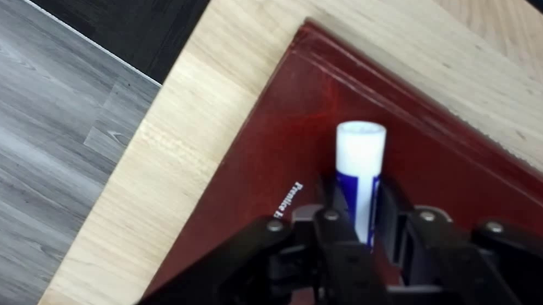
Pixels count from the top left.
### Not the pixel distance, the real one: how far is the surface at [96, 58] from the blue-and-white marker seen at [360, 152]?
1062 millimeters

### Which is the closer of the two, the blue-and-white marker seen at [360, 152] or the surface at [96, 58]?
The blue-and-white marker seen at [360, 152]

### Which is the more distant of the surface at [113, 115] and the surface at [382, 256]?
The surface at [113, 115]

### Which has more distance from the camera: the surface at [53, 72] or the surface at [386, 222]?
The surface at [53, 72]

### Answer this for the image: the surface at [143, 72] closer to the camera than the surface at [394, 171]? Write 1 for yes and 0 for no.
0

